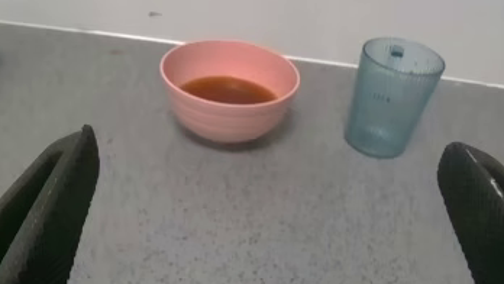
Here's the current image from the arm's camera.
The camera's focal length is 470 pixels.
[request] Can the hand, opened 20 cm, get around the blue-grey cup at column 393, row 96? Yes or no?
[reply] Yes.
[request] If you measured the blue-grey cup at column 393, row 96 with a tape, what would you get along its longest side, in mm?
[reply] About 130 mm.
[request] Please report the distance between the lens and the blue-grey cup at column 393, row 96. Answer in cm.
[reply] About 46.9 cm.
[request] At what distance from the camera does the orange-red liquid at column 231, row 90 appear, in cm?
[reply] About 55.9 cm.
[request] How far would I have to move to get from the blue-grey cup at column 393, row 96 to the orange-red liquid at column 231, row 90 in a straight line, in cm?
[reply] About 18.6 cm.
